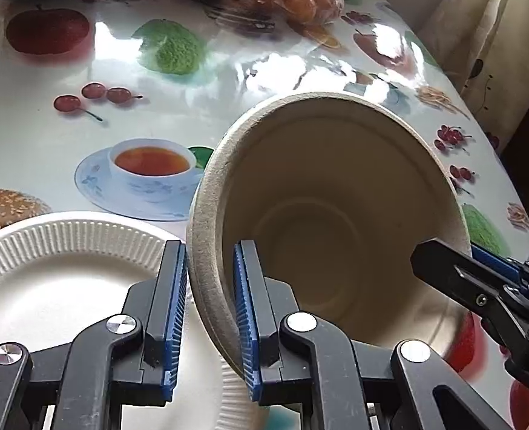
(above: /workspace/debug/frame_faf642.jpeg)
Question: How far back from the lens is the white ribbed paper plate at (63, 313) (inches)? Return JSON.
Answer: {"result_in": 6.9}

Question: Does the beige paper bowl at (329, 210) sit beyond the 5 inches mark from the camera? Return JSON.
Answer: {"result": true}

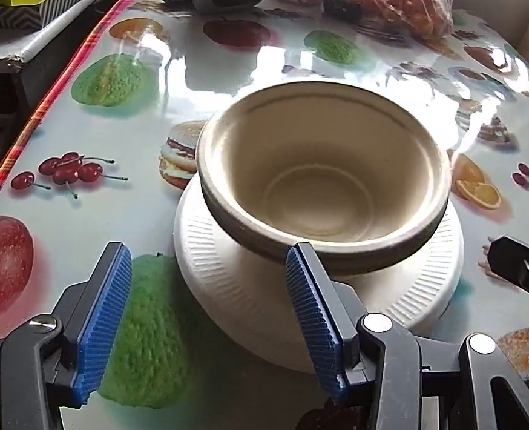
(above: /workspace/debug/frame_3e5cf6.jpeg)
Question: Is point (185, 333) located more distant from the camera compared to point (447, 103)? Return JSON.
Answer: {"result": false}

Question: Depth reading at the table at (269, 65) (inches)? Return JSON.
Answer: {"result_in": 14.5}

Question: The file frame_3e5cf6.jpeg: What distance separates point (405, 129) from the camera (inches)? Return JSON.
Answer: {"result_in": 8.1}

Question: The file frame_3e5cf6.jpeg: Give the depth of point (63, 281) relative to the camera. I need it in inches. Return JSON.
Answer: {"result_in": 7.5}

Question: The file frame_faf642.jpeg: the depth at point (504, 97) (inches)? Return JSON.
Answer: {"result_in": 23.0}

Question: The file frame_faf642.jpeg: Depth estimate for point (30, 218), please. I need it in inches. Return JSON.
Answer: {"result_in": 7.6}

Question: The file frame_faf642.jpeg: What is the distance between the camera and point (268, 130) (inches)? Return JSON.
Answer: {"result_in": 5.7}

